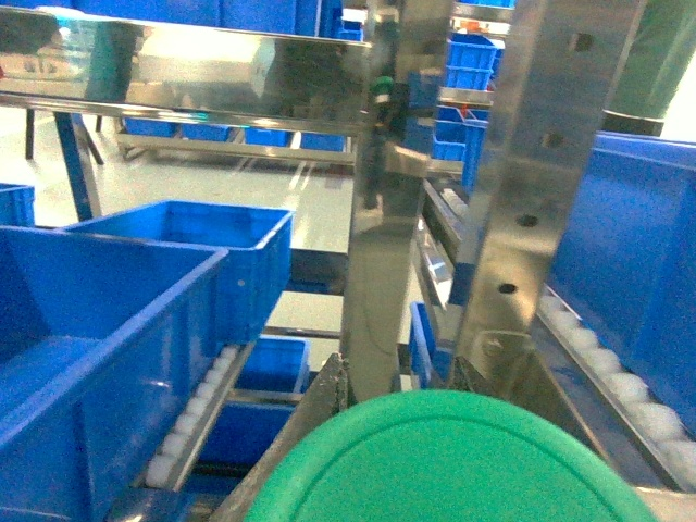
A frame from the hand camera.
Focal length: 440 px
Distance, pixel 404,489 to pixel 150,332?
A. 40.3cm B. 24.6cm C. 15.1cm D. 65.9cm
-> A.
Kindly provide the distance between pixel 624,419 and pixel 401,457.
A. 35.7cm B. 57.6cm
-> A.
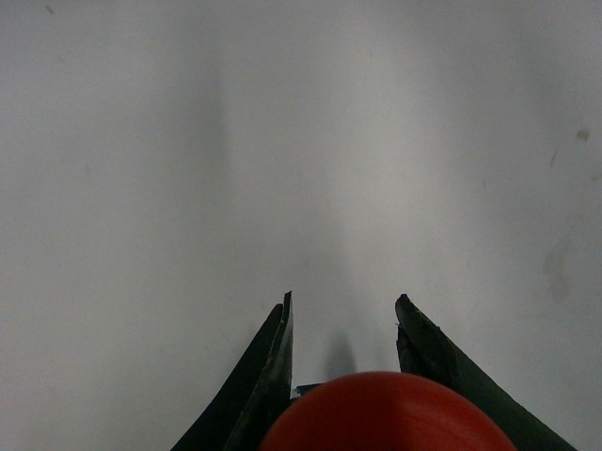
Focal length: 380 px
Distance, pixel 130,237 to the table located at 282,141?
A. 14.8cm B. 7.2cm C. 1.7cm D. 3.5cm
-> B.
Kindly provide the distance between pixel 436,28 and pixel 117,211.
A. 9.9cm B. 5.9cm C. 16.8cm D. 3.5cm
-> C.
